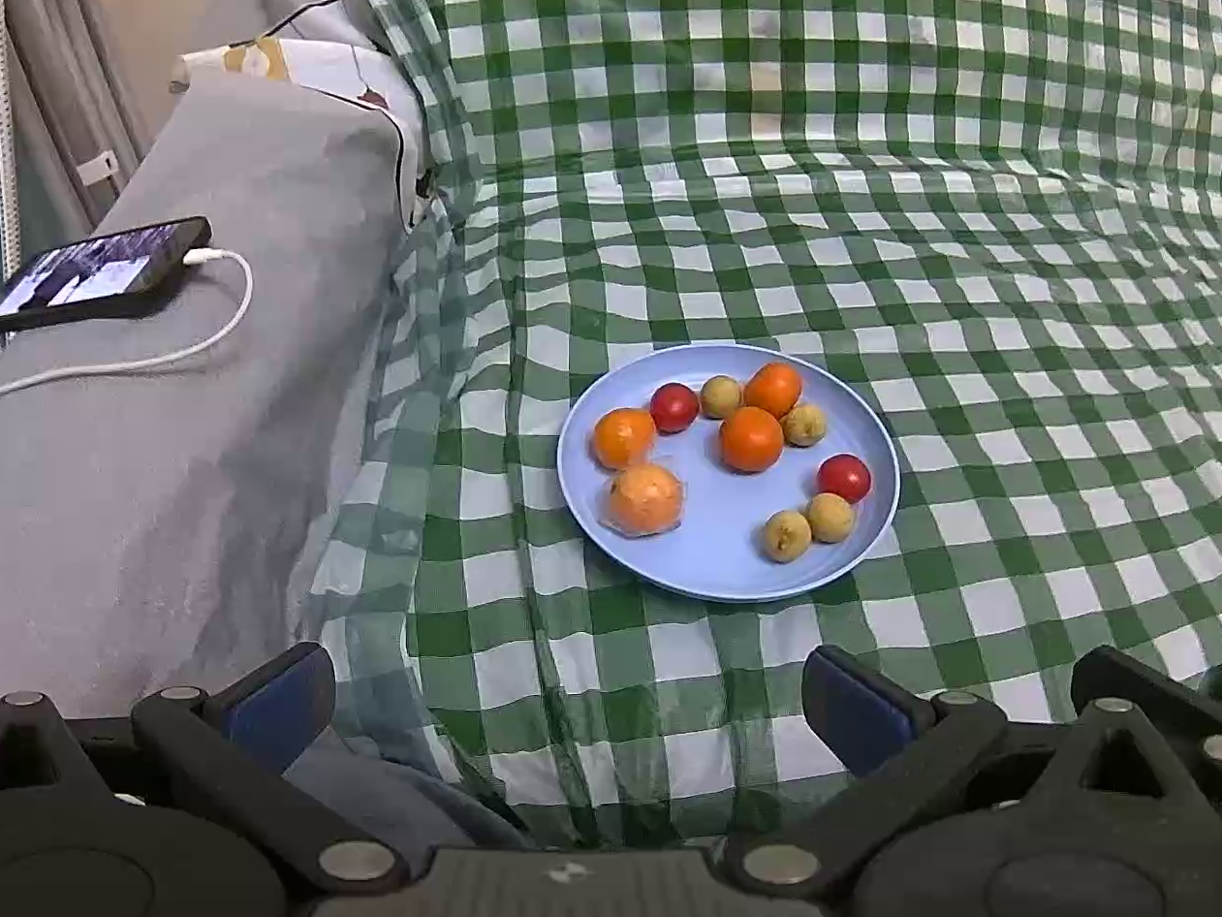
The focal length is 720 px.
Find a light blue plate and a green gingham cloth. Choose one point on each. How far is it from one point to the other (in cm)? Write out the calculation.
Light blue plate: pixel (714, 557), depth ≈ 37.9 cm
Green gingham cloth: pixel (978, 124), depth ≈ 65.1 cm
Offset in the image plane ≈ 58.2 cm
Depth offset = 65.1 − 37.9 = 27.2 cm
Distance = √(offset in the image plane² + depth offset²) = √(58.2² + 27.2²) = 64.2 cm
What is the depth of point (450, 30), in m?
0.594
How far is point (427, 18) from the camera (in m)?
0.564
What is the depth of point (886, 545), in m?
0.376
